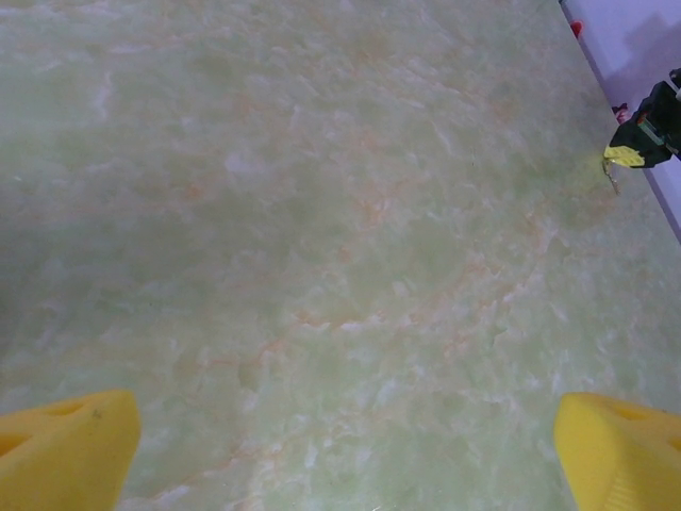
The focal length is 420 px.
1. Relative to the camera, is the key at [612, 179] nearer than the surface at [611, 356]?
no
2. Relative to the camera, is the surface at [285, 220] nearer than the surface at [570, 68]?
yes
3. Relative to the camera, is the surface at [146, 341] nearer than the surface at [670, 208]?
yes
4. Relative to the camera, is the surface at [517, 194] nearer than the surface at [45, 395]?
no
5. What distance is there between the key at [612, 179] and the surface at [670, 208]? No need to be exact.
~152 mm
